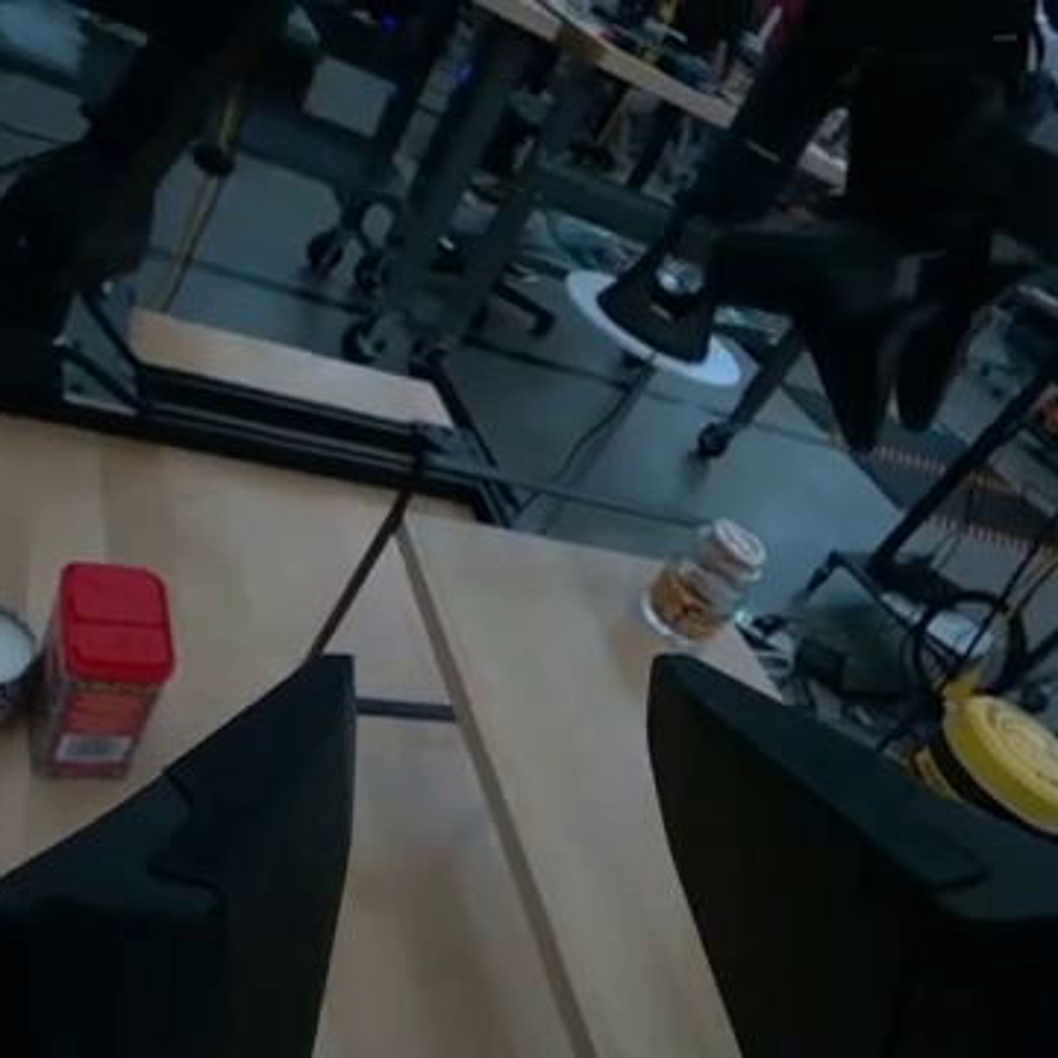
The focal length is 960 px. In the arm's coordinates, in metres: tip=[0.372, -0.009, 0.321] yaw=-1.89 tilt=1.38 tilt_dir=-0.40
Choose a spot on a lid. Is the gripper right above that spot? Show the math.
Lid: at (1015, 759)
Spot straight below the gripper: below the picture
Offset right in the picture: about 0.234 m
Offset up in the picture: about 0.142 m
Picture right, in the arm's axes = (cos(yaw), sin(yaw)) = (cos(-1.89), sin(-1.89)) = (-0.314, -0.949)
Picture up, in the arm's axes = (-sin(yaw), cos(yaw)) = (0.949, -0.314)
Move = offset right * picture right + offset up * picture up = 0.234 * (-0.314, -0.949) + 0.142 * (0.949, -0.314) = (0.061, -0.267) m
Goal = tip + move = (0.372, -0.009) + (0.061, -0.267) = (0.433, -0.276) m
Distance to move = sqrt(0.061^2 + (-0.267)^2) = 0.274 m
Lined up (within 0.02 m)? 0.274 >= 0.02, so no
